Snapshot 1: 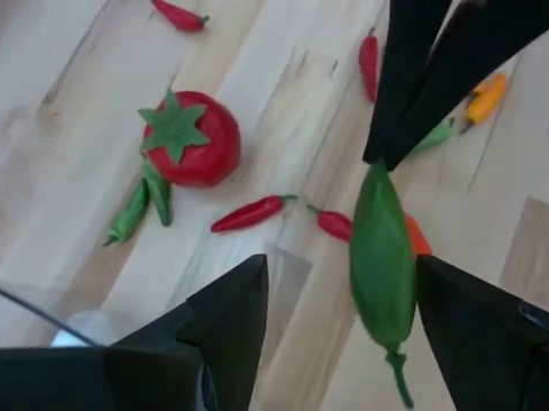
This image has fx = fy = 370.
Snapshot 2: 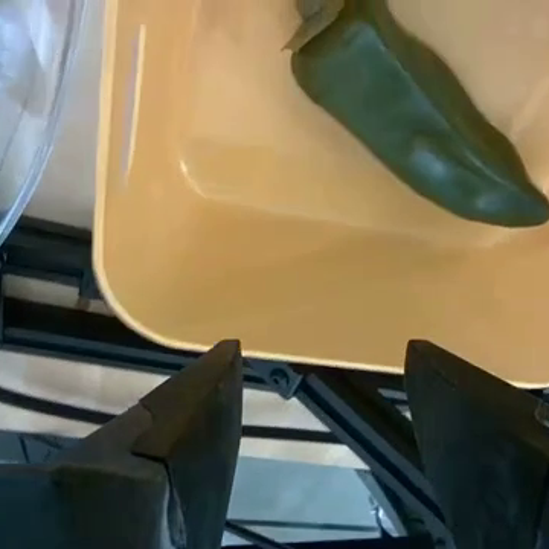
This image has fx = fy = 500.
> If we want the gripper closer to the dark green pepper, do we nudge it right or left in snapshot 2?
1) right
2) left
1)
